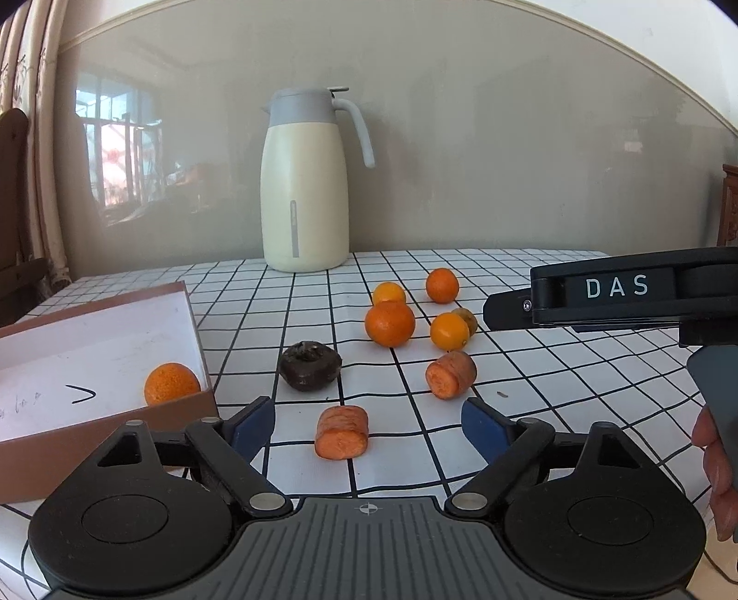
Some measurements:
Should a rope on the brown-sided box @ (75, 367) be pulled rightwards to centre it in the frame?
Yes
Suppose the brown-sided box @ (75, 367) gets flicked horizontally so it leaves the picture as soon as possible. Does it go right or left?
Left
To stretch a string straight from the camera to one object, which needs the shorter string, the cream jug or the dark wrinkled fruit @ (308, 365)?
The dark wrinkled fruit
